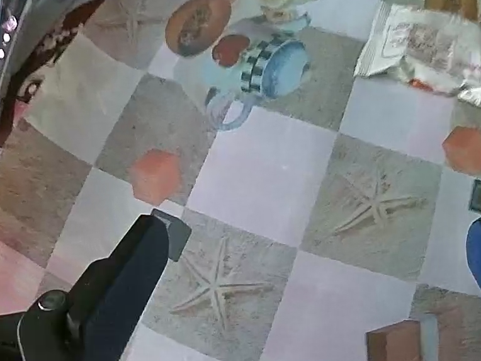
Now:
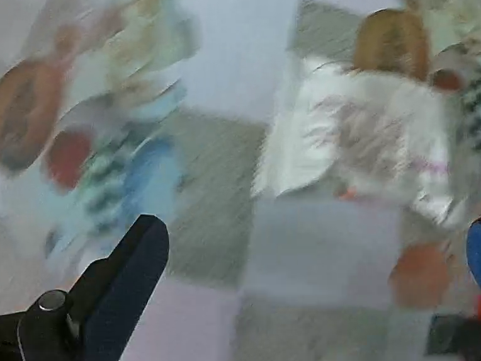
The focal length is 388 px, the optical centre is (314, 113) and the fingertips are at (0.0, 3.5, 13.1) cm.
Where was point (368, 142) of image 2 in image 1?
[428, 47]
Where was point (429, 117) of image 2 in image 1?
[471, 37]
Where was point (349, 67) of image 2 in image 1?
[418, 8]
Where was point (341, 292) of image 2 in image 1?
[407, 146]
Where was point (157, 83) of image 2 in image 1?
[294, 12]
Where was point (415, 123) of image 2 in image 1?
[460, 39]
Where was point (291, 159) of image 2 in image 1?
[378, 55]
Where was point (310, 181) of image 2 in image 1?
[388, 67]
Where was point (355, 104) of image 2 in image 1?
[420, 26]
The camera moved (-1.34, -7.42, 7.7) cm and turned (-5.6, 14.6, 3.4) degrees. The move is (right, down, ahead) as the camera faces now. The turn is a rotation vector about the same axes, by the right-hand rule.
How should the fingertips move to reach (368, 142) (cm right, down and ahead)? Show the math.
In image 1: (428, 47)
Lens distortion: small
Corrected for the turn = (428, 47) rotated by (5.6, -14.6, -3.4) degrees = (322, 7)
Disparity in y = 7 - 142 = -135 px
Pixels from centre = 7 - 113 = -106 px
Depth = (focal length × move down - pixels from centre × move ahead) / disparity = (388 × (-7.42) - (-106) × 7.7) / (-135) = (-2878.96 - (-816.2)) / (-135) = -2062.76 / (-135) = 15.3 cm
Right of the camera = (x - centre x) × depth / focal length = (368 - 314) × 15.3 / 388 = 2.1 cm
Down from the camera = (y - centre y) × depth / focal length = (142 - 113) × 15.3 / 388 = 1.1 cm
From the fingertips = (right, down, depth) - fingertips = (2.1, 1.1, 15.3) - (0.0, 3.5, 13.1) = (2.1, -2.4, 2.2) cm
Between the fingers? no
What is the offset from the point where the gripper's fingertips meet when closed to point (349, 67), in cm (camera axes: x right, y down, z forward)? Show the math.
In image 1: (418, 8)
Lens distortion: small
Corrected for the turn = (418, 8) rotated by (5.6, -14.6, -3.4) degrees = (311, -33)
Disparity in y = -33 - 67 = -100 px
Pixels from centre = -33 - 113 = -146 px
Depth = (focal length × move down - pixels from centre × move ahead) / disparity = (388 × (-7.42) - (-146) × 7.7) / (-100) = (-2878.96 - (-1124.2)) / (-100) = -1754.76 / (-100) = 17.5 cm
Right of the camera = (x - centre x) × depth / focal length = (349 - 314) × 17.5 / 388 = 1.6 cm
Down from the camera = (y - centre y) × depth / focal length = (67 - 113) × 17.5 / 388 = -2.1 cm
From the fingertips = (right, down, depth) - fingertips = (1.6, -2.1, 17.5) - (0.0, 3.5, 13.1) = (1.6, -5.6, 4.4) cm
Between the fingers? no
